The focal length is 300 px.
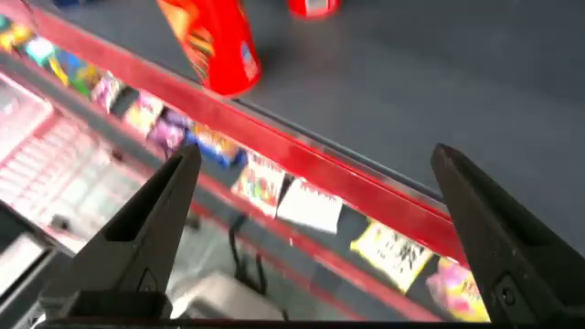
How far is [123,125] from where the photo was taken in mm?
878

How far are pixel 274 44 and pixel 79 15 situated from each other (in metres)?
0.297

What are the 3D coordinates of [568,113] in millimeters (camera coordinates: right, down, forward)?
(220, -41, 241)

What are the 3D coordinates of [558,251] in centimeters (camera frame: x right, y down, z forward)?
(6.5, 2.1, 7.4)

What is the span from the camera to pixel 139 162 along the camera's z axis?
1268 mm

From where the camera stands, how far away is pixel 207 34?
0.728 ft

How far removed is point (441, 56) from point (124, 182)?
1.386 metres

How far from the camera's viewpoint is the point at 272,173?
27.18 inches

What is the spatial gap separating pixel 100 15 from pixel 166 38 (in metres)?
0.132

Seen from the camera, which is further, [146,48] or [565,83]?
[146,48]

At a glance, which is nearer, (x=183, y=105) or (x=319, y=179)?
(x=319, y=179)

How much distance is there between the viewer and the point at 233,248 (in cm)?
108.7

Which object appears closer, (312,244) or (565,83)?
(565,83)

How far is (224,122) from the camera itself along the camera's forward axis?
0.301 m

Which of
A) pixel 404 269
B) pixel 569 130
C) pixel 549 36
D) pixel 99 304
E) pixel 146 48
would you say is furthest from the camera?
pixel 404 269

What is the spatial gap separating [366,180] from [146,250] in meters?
0.182

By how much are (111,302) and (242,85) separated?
0.242 m

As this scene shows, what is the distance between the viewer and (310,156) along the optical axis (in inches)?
10.03

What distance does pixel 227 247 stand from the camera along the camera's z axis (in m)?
1.145

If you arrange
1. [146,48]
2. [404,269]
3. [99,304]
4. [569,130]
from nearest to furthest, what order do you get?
[99,304] → [569,130] → [146,48] → [404,269]

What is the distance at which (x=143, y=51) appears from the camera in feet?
1.146

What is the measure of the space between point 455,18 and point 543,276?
12.73 inches

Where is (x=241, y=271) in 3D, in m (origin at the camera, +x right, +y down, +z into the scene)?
(-0.178, 0.377, 1.058)
